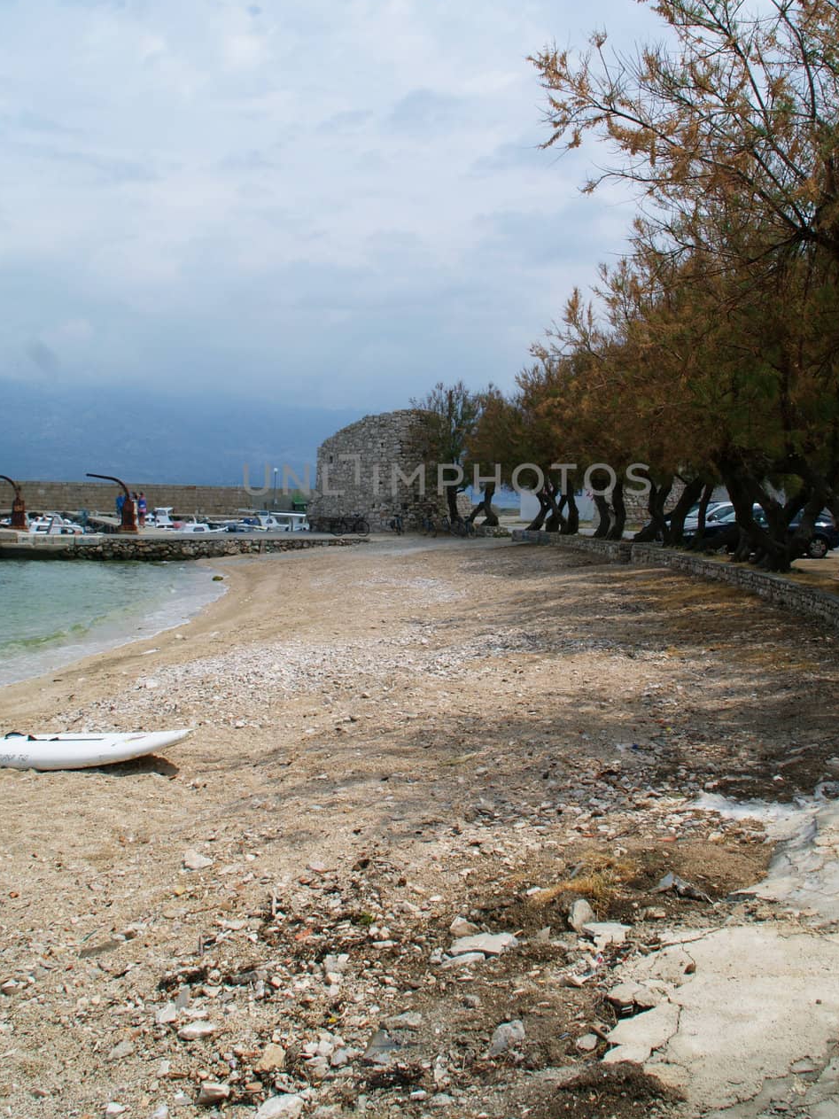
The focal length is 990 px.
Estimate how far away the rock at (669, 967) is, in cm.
360.0
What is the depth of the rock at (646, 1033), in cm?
314.5
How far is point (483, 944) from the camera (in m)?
4.086
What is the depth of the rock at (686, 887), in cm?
439.5
